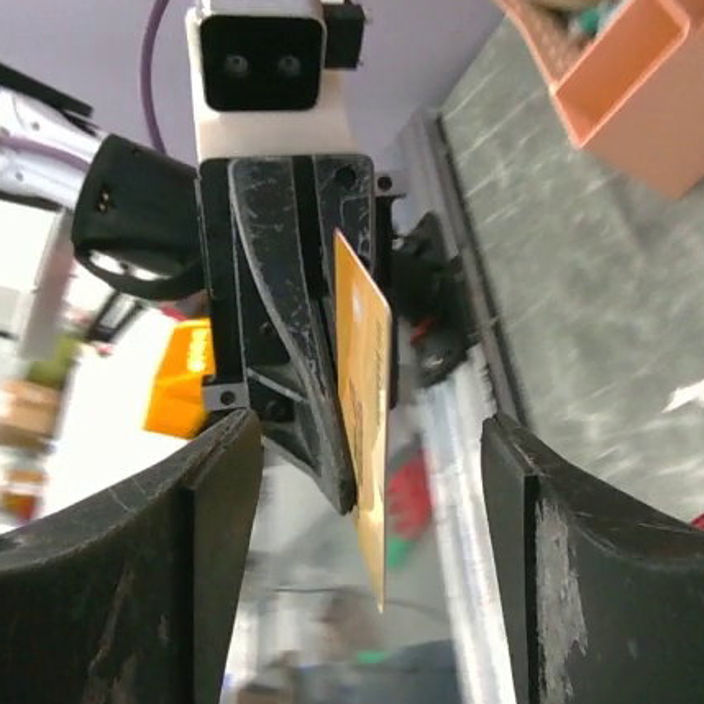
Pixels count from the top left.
The gold credit card located at (368, 383): how far in front of the fingers, along the direction the hand points? (in inches) Answer: About 0.3 in
